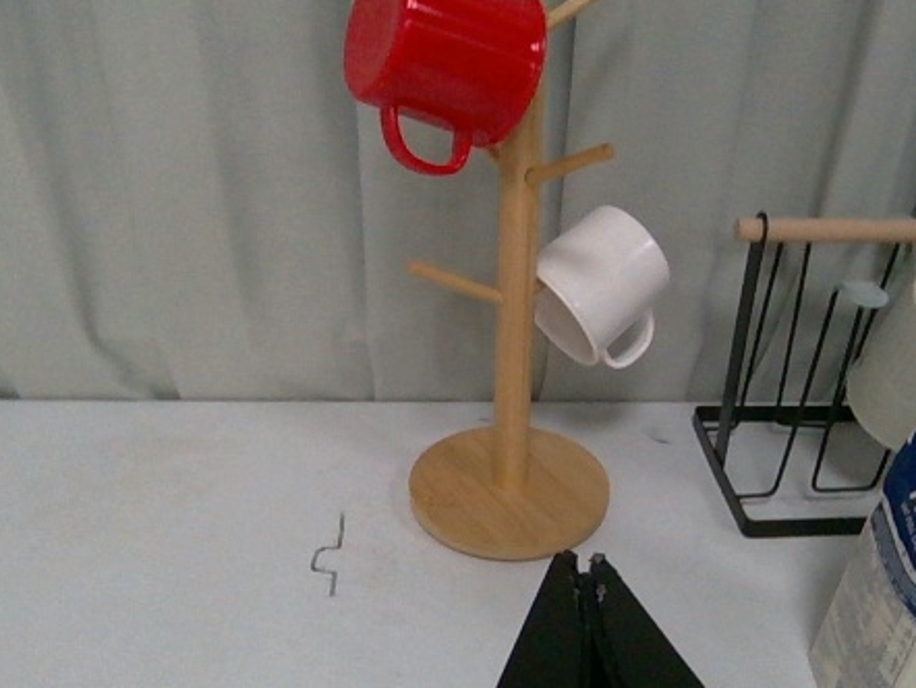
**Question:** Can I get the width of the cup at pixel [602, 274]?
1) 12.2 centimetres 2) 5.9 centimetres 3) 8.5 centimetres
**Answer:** 3

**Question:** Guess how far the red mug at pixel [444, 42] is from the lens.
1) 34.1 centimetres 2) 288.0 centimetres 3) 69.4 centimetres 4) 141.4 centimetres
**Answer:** 1

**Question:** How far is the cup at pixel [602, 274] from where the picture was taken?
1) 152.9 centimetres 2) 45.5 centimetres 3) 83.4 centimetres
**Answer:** 2

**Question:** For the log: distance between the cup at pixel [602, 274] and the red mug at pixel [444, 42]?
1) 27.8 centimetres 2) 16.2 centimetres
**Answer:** 2

